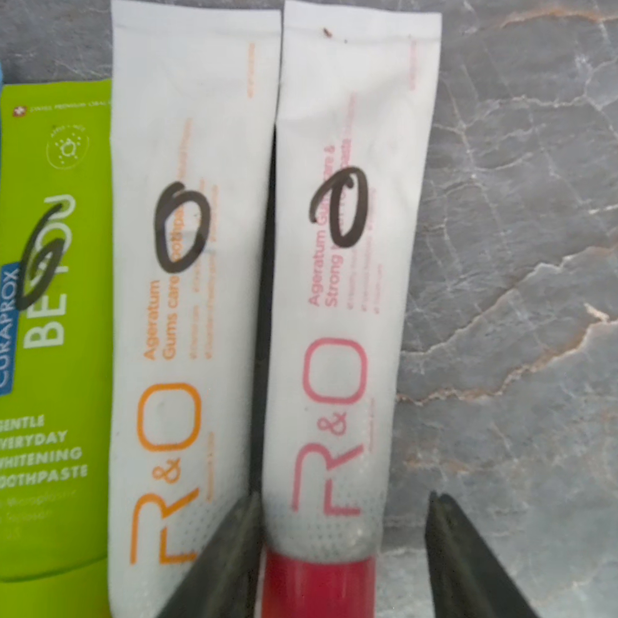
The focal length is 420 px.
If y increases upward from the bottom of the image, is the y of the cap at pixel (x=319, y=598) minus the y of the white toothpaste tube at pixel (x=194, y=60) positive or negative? Negative.
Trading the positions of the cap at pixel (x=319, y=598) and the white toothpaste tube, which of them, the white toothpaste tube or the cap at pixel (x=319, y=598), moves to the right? The white toothpaste tube.
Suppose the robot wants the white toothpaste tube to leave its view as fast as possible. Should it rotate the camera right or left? Right.
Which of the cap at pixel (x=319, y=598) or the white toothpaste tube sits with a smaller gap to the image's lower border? The cap.
